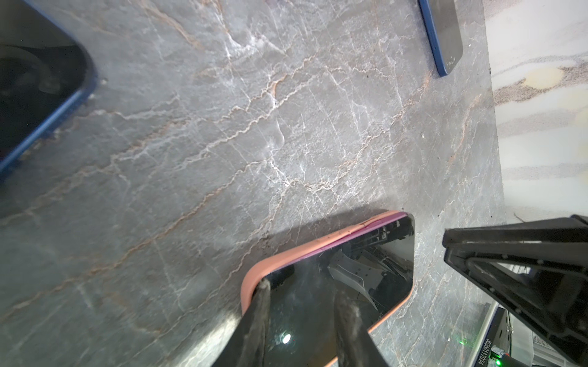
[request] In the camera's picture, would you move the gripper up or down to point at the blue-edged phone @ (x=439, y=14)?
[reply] up
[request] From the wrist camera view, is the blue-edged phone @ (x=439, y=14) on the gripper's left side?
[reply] no
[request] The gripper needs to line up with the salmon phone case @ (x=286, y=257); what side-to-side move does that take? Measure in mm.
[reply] 7mm to the left
